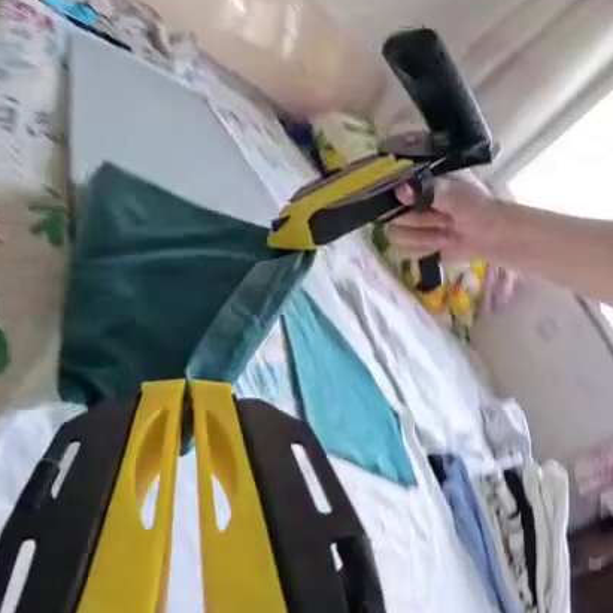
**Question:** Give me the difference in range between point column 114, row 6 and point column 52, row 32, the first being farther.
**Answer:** 38.1 centimetres

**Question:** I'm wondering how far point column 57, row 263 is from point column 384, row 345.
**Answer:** 71.7 centimetres

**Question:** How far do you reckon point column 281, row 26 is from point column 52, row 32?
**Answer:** 163.9 centimetres

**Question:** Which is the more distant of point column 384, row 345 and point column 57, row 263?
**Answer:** Point column 384, row 345

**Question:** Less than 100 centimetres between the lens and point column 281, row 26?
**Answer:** No

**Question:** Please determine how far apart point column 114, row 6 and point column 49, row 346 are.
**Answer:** 165.3 centimetres

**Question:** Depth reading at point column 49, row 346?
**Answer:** 30.6 centimetres

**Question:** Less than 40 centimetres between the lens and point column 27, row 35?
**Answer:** No

